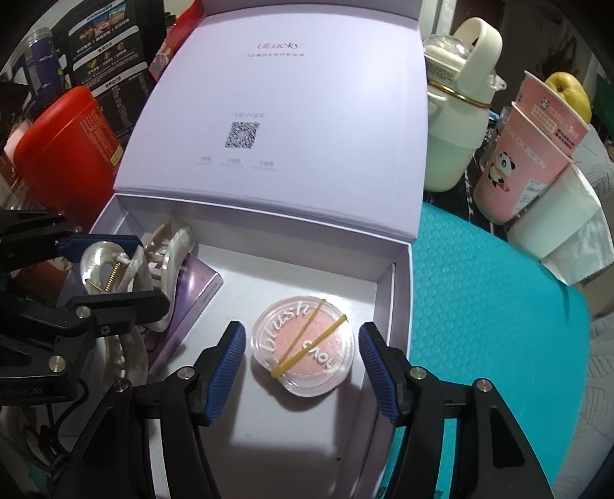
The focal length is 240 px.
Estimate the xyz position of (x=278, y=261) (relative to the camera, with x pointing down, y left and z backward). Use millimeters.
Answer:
(9, 21, -176)

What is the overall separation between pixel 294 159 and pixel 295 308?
0.082 meters

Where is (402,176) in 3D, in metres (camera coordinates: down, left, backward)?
(-0.041, -0.054, -0.122)

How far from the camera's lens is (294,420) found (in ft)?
0.397

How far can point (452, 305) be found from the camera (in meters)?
0.159

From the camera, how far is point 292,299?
124 millimetres

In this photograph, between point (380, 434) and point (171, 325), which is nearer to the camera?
point (380, 434)

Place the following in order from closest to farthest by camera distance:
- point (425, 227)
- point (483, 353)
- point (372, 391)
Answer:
1. point (372, 391)
2. point (483, 353)
3. point (425, 227)

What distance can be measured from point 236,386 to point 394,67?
9.58 inches

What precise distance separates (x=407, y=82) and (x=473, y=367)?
0.213 m

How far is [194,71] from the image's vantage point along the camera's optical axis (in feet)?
0.459

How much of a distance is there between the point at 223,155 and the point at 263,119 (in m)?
0.033

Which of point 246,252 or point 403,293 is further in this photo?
point 246,252

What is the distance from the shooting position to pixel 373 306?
0.160 metres

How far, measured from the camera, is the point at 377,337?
0.095 metres

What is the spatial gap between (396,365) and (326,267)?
0.326ft

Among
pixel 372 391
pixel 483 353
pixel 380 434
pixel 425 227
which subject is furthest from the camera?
pixel 425 227

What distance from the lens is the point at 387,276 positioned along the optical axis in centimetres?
14.9

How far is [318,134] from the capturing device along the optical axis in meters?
0.127

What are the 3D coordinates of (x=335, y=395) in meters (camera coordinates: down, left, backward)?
(0.092, -0.019, -0.130)

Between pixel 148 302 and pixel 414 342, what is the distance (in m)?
0.167

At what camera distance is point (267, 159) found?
0.129 meters
